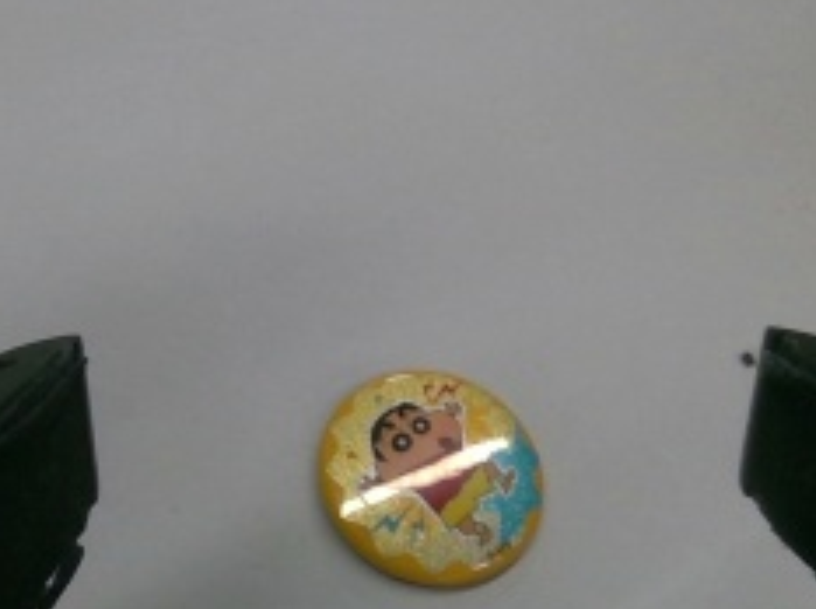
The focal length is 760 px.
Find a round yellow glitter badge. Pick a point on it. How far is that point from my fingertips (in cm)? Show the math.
Where the fingertips would meet: pixel (405, 372), depth ≈ 11.4 cm
Round yellow glitter badge: pixel (429, 467), depth ≈ 14.7 cm
Ahead = object depth − fingertip depth = 14.7 − 11.4 = 3.3 cm
Right of the fingertips ≈ 0.8 cm
Down from the fingertips ≈ 2.0 cm
Total distance = √(ahead² + right² + down²) = √(3.3² + 0.8² + 2.0²) = 3.9 cm
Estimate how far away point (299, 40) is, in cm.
24.4
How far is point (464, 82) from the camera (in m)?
0.239
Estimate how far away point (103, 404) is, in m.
0.156
